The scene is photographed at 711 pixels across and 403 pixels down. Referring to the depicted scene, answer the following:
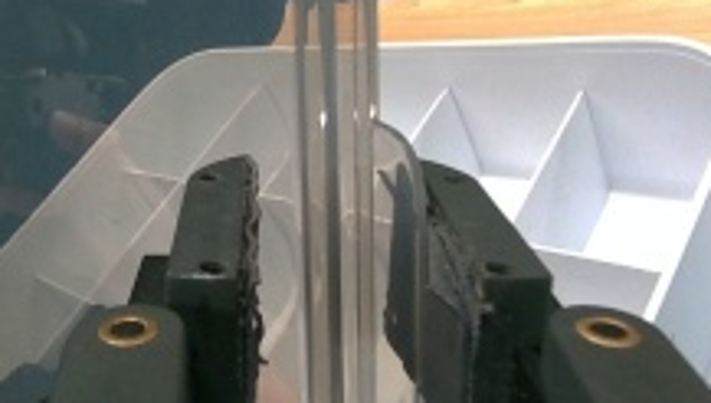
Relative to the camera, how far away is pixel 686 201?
291 millimetres

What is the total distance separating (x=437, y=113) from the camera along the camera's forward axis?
1.043 feet

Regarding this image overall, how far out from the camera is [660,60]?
9.82 inches

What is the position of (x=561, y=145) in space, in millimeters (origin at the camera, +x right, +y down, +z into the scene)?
(74, -21, 271)

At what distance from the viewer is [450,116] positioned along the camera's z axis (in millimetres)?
324

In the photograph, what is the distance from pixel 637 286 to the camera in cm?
22.5

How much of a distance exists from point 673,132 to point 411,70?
0.112 metres

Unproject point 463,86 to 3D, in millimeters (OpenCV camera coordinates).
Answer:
(46, -50, 316)

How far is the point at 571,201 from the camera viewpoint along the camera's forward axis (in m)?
0.283

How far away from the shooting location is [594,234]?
301mm

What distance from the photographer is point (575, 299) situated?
0.796 ft

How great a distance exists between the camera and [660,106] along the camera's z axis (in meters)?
0.263

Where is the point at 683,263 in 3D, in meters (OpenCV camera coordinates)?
(0.084, 0.016, 0.197)
